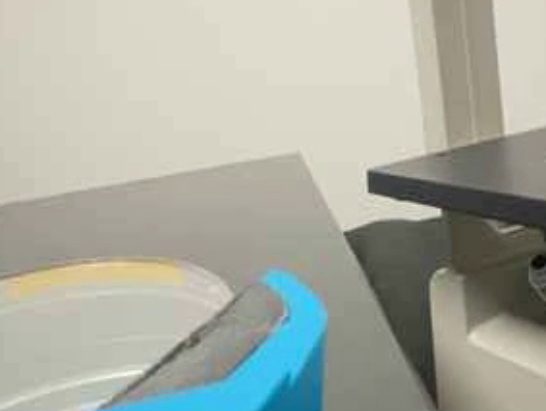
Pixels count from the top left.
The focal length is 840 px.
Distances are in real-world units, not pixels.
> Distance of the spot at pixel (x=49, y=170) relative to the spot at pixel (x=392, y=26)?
37.2 centimetres
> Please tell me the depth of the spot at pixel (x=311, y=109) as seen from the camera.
85.2 centimetres
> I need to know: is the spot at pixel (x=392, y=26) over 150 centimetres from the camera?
no
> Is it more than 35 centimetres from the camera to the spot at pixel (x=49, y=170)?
yes
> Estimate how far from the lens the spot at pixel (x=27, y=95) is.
83.1 centimetres
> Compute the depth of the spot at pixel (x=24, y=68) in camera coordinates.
82.6 centimetres
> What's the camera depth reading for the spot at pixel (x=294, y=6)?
83.5 centimetres
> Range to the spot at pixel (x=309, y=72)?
84.7 centimetres
